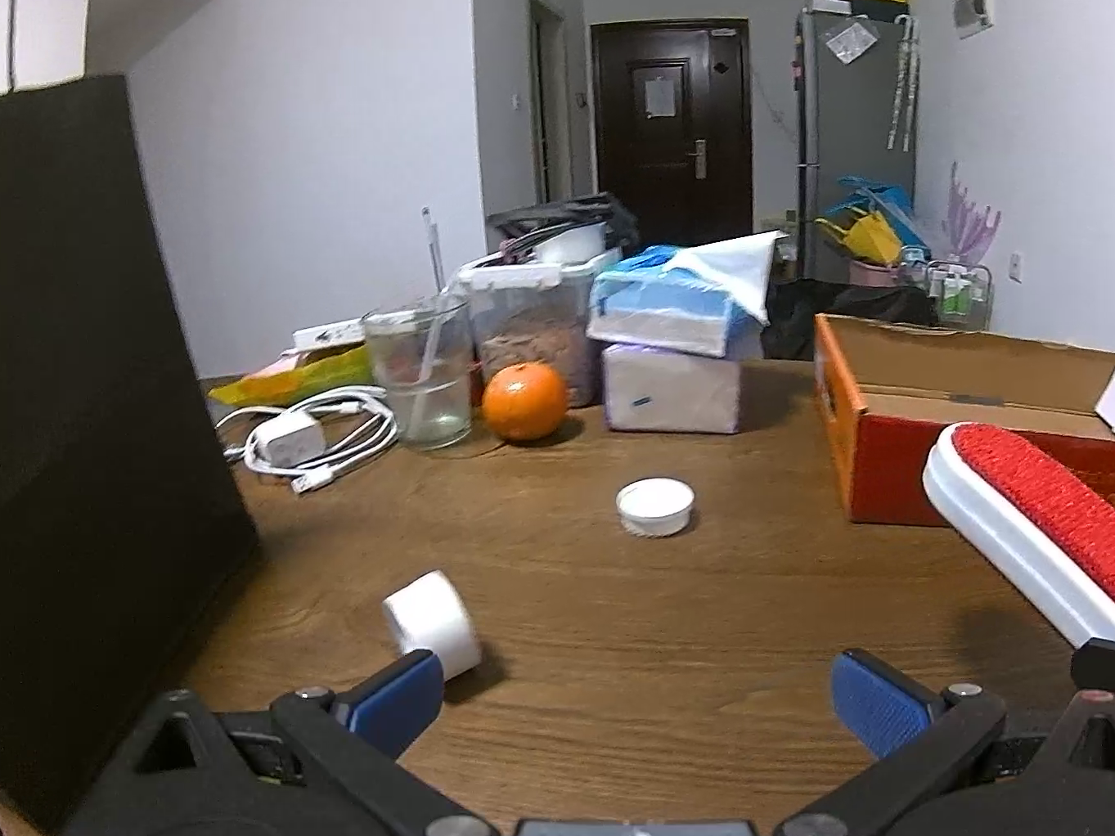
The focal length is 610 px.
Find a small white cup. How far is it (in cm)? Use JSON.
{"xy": [655, 507], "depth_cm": 34.1}
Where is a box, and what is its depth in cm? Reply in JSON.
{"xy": [895, 469], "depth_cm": 32.1}
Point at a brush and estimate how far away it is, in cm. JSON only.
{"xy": [1068, 532], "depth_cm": 15.5}
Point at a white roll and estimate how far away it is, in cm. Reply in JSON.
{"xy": [434, 623], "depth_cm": 22.9}
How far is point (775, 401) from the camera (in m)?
0.51
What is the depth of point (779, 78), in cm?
358.5
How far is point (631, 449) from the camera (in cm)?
43.5
